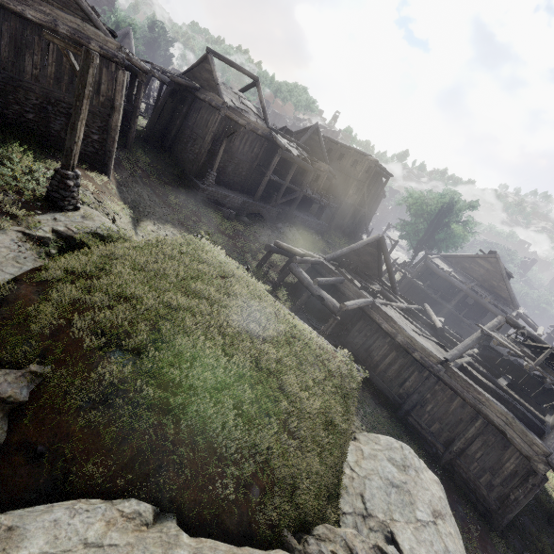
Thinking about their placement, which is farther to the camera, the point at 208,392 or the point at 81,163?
the point at 81,163

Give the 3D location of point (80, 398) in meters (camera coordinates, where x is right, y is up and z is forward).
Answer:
(-3.56, -2.19, 5.56)

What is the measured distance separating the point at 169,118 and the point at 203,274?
78.5 feet

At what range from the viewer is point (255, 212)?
87.9ft

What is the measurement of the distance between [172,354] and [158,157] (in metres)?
22.8

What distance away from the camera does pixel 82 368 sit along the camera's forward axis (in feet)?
19.1

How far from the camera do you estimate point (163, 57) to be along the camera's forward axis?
64.7 m

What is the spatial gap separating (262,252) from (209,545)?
1963cm

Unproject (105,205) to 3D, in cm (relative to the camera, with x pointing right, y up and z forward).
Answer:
(-756, 317, 1344)

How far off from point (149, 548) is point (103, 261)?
21.2 ft

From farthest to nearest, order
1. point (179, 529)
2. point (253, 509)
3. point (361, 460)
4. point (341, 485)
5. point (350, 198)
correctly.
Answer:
point (350, 198), point (361, 460), point (341, 485), point (253, 509), point (179, 529)

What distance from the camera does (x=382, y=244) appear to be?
22.2m

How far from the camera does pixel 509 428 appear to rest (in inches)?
478

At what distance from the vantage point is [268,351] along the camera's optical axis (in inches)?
311

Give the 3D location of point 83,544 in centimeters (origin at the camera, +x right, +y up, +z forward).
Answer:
(-256, -354, 408)

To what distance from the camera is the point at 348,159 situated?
1434 inches

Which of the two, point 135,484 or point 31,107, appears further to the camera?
point 31,107

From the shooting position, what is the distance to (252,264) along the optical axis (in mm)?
20725

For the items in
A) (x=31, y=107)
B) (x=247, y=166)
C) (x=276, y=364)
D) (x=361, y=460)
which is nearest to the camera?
(x=276, y=364)

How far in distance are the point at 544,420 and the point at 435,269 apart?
17.6 m

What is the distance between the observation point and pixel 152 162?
22533 millimetres

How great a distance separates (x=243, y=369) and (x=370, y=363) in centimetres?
1115

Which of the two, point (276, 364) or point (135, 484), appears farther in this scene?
point (276, 364)
